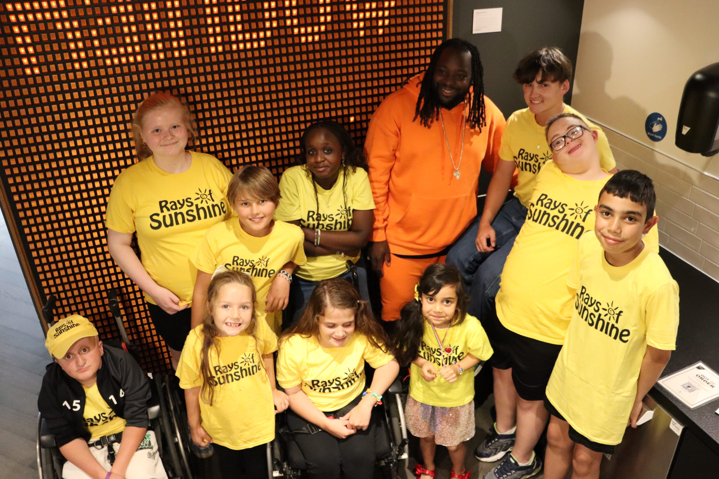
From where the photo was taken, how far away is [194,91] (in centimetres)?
337

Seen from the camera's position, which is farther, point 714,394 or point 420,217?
point 420,217

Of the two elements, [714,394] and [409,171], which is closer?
[714,394]

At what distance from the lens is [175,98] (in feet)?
10.1

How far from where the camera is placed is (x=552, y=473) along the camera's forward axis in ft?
10.3

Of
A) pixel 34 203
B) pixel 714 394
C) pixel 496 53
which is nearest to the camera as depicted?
pixel 714 394

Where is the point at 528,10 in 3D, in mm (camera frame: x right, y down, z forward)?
(1077, -1460, 3953)

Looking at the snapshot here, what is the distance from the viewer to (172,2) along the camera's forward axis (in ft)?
10.4

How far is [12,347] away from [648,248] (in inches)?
168

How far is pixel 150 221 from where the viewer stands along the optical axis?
3006mm

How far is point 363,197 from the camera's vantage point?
3311 mm

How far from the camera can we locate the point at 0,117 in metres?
3.13

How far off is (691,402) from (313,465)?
176 cm

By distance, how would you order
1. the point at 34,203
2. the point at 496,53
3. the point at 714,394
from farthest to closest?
1. the point at 496,53
2. the point at 34,203
3. the point at 714,394

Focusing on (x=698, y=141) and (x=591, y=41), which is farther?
(x=591, y=41)

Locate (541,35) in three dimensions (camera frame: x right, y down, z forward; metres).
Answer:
(1.19, -1.34, 4.06)

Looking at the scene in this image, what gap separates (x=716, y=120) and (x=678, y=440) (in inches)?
58.0

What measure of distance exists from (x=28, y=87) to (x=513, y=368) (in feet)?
9.27

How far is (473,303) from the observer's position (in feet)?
11.1

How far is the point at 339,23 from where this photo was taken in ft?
11.4

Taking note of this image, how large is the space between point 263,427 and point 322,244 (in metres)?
0.97

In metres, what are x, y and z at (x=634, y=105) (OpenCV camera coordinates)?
(1.70, -0.83, 3.85)

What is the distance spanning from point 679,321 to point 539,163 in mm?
1126
